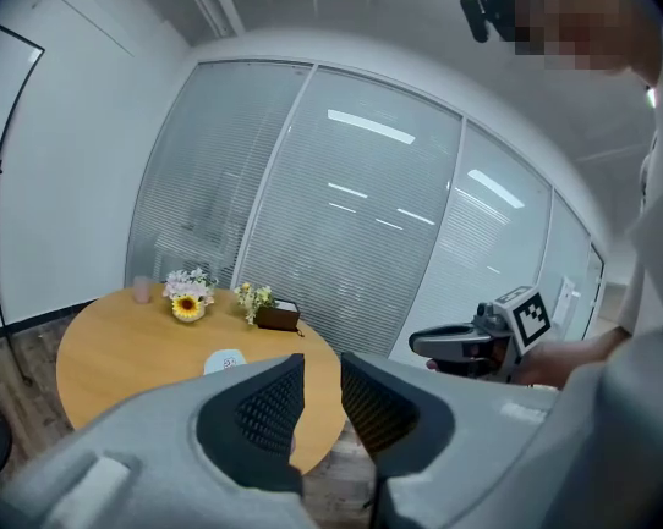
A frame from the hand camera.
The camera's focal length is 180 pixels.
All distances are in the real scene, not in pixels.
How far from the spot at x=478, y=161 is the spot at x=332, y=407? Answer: approximately 165.0 centimeters
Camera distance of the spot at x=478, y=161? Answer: approximately 100.7 centimeters
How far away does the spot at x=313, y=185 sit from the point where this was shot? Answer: approximately 104.5 centimeters
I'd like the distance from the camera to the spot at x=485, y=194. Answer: approximately 103.1 centimeters
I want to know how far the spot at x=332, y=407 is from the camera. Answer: approximately 48.6 centimeters
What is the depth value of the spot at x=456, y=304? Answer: approximately 110.5 centimeters
